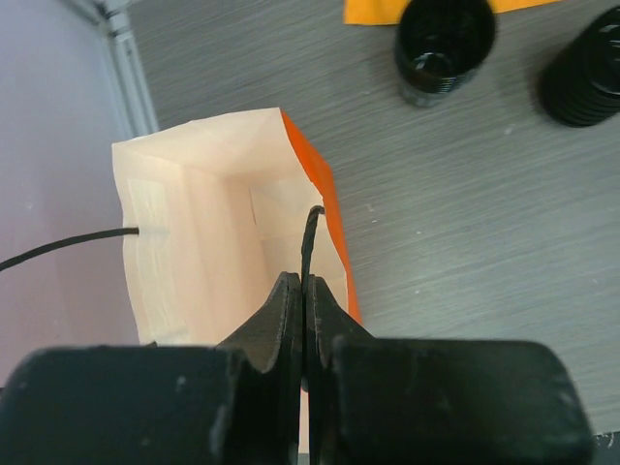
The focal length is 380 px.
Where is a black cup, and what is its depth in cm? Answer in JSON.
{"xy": [444, 36], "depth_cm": 40.3}
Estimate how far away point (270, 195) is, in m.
0.454
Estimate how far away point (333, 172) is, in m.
0.484
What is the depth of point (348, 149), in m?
0.483
